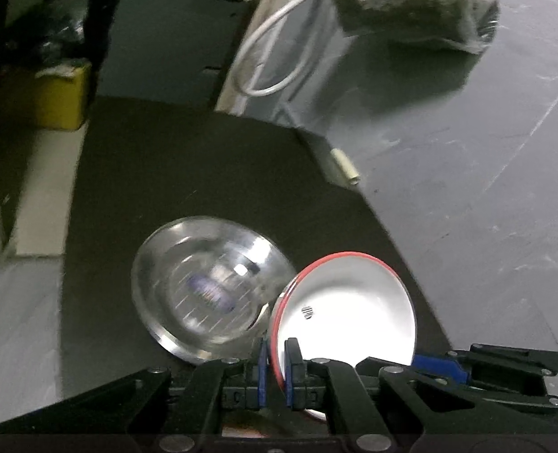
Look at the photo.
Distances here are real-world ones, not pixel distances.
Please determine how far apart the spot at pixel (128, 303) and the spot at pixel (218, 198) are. 200 millimetres
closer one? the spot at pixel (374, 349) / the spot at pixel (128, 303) The spot at pixel (374, 349)
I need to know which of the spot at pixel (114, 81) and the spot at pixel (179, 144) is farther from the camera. The spot at pixel (114, 81)
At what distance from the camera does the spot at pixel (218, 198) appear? 438 millimetres
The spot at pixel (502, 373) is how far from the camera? 157 millimetres
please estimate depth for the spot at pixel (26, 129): 1386 millimetres
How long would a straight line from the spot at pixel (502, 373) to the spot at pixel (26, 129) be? 2045 millimetres
